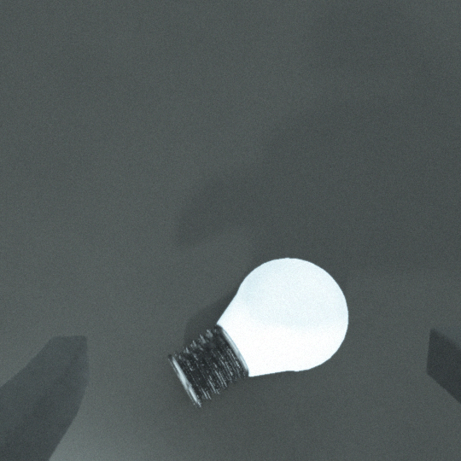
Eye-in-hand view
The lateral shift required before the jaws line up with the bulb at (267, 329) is 14 mm right.
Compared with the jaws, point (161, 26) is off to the left.
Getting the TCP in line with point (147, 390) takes 36 mm left and 57 mm down.
